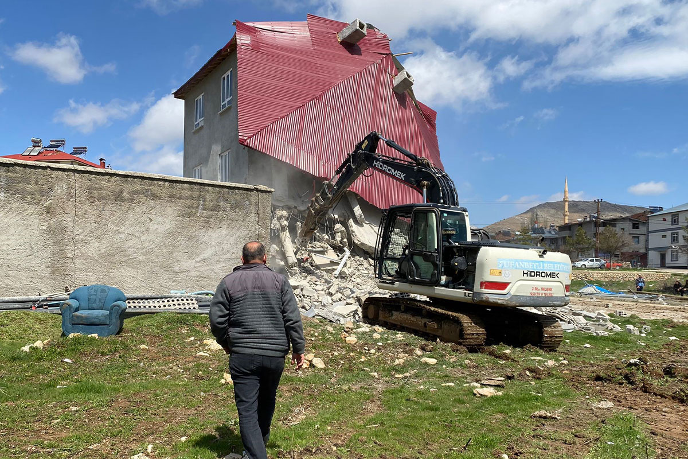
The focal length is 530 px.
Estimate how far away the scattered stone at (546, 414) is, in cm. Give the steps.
Endpoints: (530, 415), (559, 416)
True size ≈ 30.1 cm
Apparent size = √((559 - 530)² + (416 - 415)²) = 29 px
Distance = focal length × true size / apparent size = 530 × 30.1 / 29 = 550.1 cm
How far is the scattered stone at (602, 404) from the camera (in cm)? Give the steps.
Endpoints: (593, 405), (613, 405)
True size ≈ 23.1 cm
Apparent size = 613 - 593 = 20 px
Distance = focal length × true size / apparent size = 530 × 23.1 / 20 = 612.1 cm
